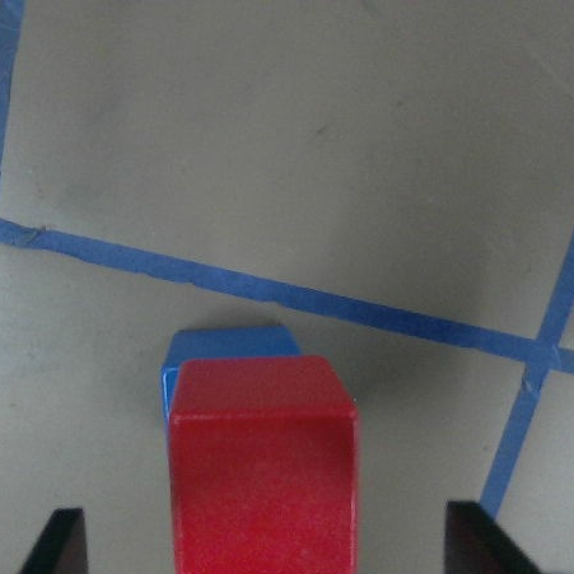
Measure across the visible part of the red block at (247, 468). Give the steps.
True size ≈ 4.7 cm
Edges: (171, 470), (357, 466)
Apparent size = √((357 − 171)² + (470 − 466)²) = 186 px
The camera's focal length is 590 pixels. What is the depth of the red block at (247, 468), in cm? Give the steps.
Distance from the camera = focal length × true size / apparent size = 590 × 4.7 / 186 = 14.9 cm
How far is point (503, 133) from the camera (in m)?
0.230
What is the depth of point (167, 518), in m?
0.263
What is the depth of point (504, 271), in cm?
24.0
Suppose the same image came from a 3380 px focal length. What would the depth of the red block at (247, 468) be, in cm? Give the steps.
Distance from the camera = focal length × true size / apparent size = 3380 × 4.7 / 186 = 85.4 cm
